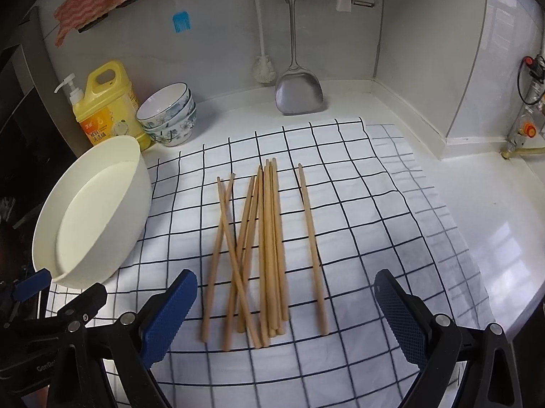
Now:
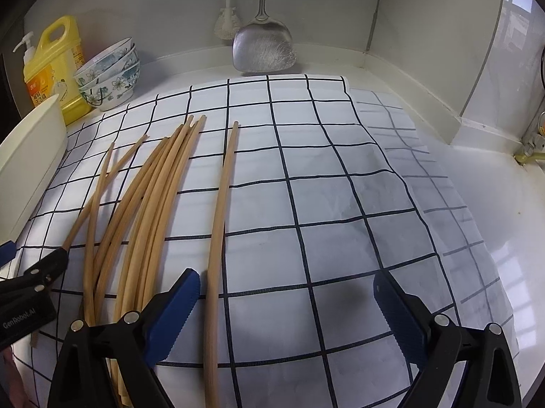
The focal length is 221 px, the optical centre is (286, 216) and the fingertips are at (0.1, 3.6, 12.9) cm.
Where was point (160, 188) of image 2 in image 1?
[268, 213]
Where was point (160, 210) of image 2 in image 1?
[274, 226]
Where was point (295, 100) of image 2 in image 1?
[333, 142]
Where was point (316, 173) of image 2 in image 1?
[355, 197]
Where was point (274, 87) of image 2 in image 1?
[316, 132]
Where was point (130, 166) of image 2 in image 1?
[233, 197]
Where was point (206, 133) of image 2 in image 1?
[280, 172]
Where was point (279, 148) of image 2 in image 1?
[331, 182]
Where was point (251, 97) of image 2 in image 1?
[302, 142]
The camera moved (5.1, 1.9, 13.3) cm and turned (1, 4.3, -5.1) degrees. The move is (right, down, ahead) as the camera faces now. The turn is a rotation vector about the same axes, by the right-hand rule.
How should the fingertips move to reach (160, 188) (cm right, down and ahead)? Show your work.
Match in image 1: (268, 213)
Lens distortion: too large to triangulate
Estimated depth ~ 14.6 cm
Right of the camera ~ -9.5 cm
Down from the camera ~ -2.1 cm
From the fingertips = (right, down, depth) - fingertips = (-9.5, -2.1, 14.6) - (0.1, 3.6, 12.9) = (-9.6, -5.7, 1.7) cm
Would closing now pinch that exact spot? no
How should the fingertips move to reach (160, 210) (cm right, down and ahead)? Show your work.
Match in image 1: (274, 226)
Lens distortion: too large to triangulate
Estimated depth ~ 13.7 cm
Right of the camera ~ -8.8 cm
Down from the camera ~ -0.4 cm
From the fingertips = (right, down, depth) - fingertips = (-8.8, -0.4, 13.7) - (0.1, 3.6, 12.9) = (-8.9, -4.0, 0.8) cm
Would closing now pinch that exact spot? no
